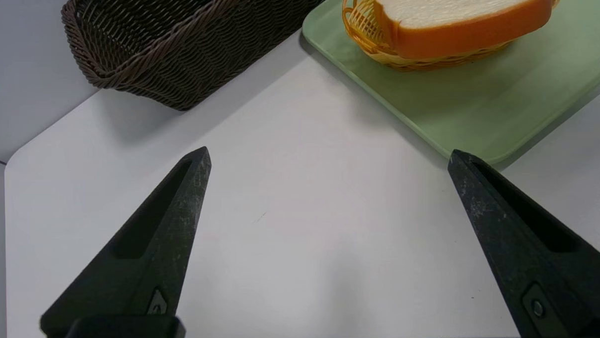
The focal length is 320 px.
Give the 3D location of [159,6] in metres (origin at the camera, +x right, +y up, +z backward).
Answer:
(-0.181, 0.210, -0.416)

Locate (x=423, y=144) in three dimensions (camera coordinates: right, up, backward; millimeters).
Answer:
(103, 20, -264)

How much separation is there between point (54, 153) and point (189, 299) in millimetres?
317

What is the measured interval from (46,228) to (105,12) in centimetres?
26.5

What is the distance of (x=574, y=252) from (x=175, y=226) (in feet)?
0.326

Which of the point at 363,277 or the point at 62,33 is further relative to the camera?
the point at 62,33

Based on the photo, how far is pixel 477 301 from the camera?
0.659ft

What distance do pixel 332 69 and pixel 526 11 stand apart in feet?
0.601

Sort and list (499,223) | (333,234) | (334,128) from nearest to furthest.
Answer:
(499,223) → (333,234) → (334,128)

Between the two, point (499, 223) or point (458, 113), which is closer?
point (499, 223)

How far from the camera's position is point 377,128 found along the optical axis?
286mm

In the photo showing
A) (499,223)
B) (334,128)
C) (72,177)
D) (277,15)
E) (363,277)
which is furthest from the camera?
(72,177)

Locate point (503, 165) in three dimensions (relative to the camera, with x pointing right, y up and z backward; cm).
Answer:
(15.2, 0.3, -23.5)

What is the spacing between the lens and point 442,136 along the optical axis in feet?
0.849

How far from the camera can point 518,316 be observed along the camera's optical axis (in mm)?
82

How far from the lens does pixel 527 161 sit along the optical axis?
0.755ft

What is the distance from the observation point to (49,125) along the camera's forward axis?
1.528 feet

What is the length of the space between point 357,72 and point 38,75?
41.0cm

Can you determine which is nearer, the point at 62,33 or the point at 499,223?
the point at 499,223

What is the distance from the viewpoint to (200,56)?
32.4 cm

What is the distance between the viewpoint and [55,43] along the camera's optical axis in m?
0.407

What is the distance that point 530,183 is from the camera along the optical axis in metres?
0.223

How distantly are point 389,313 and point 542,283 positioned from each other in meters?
0.159
